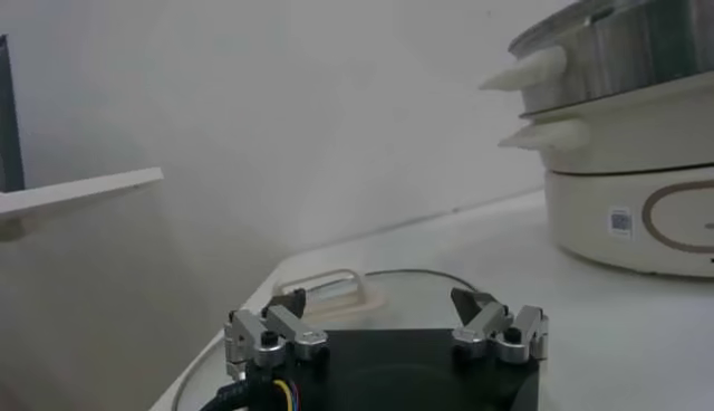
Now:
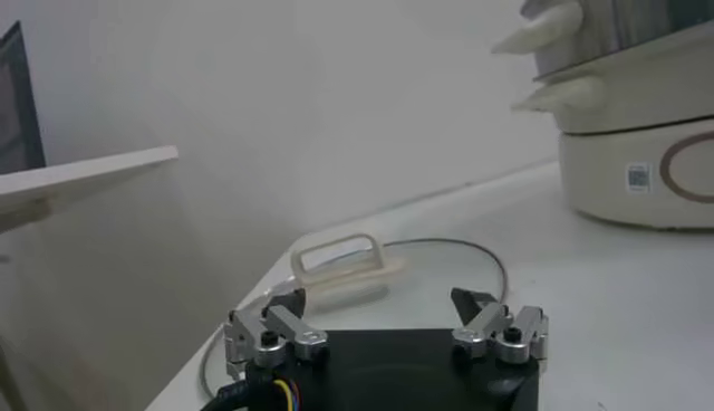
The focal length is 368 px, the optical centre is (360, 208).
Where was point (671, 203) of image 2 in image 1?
[653, 249]
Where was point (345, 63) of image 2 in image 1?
[336, 87]
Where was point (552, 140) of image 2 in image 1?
[538, 174]
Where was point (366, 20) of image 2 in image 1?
[358, 47]
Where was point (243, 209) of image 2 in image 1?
[229, 229]
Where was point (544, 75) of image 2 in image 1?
[531, 113]
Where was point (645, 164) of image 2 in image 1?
[628, 209]
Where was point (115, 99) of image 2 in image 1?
[102, 115]
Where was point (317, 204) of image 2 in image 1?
[304, 227]
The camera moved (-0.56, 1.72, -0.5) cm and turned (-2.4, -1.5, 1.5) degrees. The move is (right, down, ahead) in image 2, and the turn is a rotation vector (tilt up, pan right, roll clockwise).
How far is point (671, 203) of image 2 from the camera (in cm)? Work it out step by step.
In image 1: (653, 249)
Lens distortion: small
Corrected for the turn = (653, 249) rotated by (2.4, 1.5, -1.5) degrees = (669, 226)
Disparity in y = 226 − 203 = 23 px
Pixels from centre = 226 − 208 = 18 px
Depth = (focal length × move down − pixels from centre × move ahead) / disparity = (368 × 1.72 − 18 × (-0.5)) / 23 = (632.96 − (-9)) / 23 = 641.96 / 23 = 27.9 cm
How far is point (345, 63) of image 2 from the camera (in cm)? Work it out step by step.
In image 1: (336, 87)
Lens distortion: small
Corrected for the turn = (336, 87) rotated by (2.4, 1.5, -1.5) degrees = (342, 70)
Disparity in y = 70 − 63 = 7 px, too small to triangulate
Depth by eye ≈ 65.6 cm
